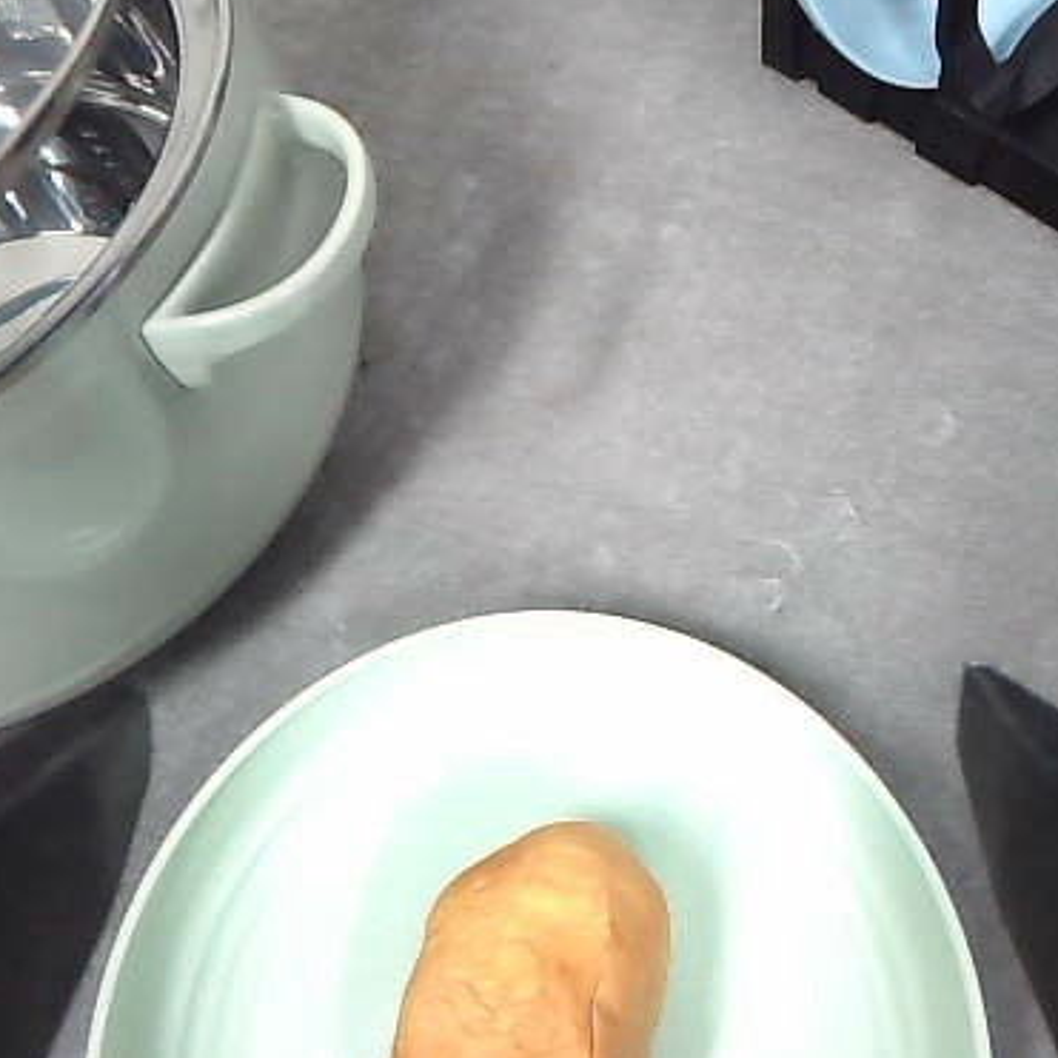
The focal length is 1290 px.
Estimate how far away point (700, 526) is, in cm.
37.5
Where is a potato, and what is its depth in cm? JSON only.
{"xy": [534, 996], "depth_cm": 26.0}
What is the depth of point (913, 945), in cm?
29.5
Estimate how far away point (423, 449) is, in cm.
40.1
